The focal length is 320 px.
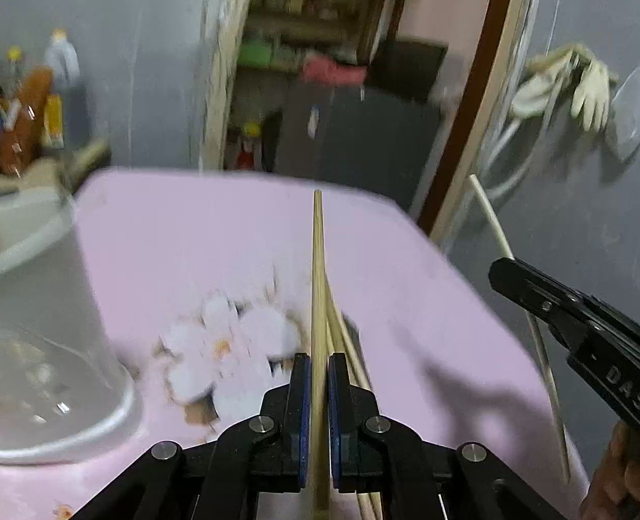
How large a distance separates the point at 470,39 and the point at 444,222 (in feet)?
2.494

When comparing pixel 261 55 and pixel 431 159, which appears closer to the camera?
pixel 431 159

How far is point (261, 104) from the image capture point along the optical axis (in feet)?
5.659

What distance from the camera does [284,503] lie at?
0.125 meters

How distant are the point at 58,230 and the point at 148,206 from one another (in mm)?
278

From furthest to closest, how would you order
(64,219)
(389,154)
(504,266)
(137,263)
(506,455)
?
(389,154) > (137,263) > (506,455) > (504,266) > (64,219)

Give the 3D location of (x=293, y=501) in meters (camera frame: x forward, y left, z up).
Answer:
(0.128, 0.013, -0.125)

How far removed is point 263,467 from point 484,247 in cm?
102.9

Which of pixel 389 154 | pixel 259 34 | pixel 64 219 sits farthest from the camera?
pixel 259 34

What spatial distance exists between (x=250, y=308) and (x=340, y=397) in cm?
16.3

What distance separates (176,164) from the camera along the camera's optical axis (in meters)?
0.610

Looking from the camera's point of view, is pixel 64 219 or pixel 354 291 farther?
pixel 354 291

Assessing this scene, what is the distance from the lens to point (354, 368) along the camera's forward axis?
0.704ft

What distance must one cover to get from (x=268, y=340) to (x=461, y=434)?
0.518 feet

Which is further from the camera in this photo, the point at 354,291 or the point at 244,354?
the point at 354,291

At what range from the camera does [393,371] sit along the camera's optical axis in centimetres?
22.1

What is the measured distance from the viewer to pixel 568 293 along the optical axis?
116 mm

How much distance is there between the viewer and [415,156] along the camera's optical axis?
119.5 centimetres

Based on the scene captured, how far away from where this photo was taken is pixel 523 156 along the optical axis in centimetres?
73.4

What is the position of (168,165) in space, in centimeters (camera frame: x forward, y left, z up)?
(60.3, 32.6, 21.0)

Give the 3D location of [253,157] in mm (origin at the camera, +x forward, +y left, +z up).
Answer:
(1581, 351, 550)

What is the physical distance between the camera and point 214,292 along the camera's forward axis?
244 mm

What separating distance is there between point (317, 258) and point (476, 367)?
184 millimetres
